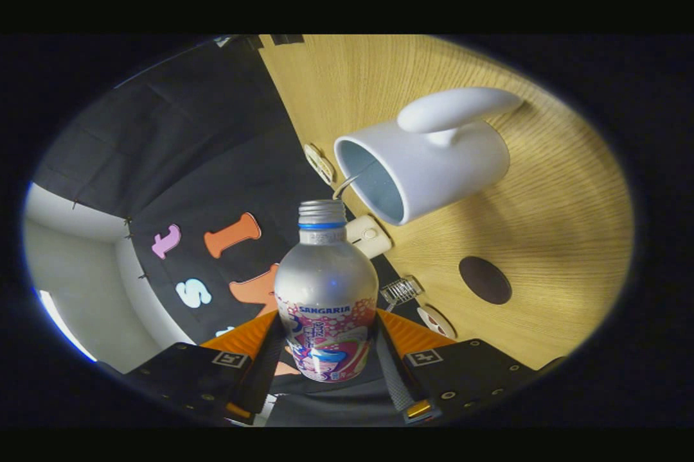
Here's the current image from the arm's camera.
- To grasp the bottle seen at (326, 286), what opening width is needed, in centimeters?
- roughly 5.7 centimeters
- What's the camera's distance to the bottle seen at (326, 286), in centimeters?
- Depth: 10.0 centimeters.
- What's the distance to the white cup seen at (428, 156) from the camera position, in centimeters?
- Its depth is about 8.9 centimeters.
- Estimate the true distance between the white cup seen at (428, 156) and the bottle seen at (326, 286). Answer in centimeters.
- Roughly 9.2 centimeters in a straight line.
